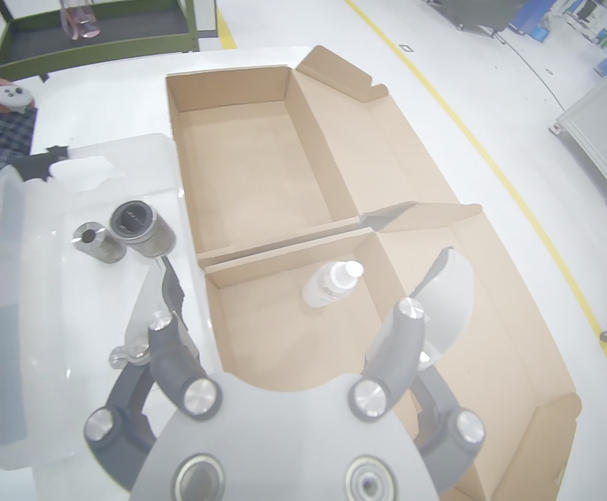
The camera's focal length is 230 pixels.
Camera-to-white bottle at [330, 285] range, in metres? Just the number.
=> 0.215
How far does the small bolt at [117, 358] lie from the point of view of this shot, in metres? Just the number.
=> 0.220
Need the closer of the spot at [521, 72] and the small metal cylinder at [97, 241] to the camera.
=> small metal cylinder at [97, 241]
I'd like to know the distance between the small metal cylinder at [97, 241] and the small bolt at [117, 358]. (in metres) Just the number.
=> 0.135
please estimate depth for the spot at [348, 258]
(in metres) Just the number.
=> 0.344
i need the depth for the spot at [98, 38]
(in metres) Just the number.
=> 0.744
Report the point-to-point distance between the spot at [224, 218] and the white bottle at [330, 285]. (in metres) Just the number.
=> 0.204
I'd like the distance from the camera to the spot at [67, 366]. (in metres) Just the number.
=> 0.249
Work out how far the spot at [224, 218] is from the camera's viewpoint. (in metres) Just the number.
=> 0.343
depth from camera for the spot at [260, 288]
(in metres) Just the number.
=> 0.310
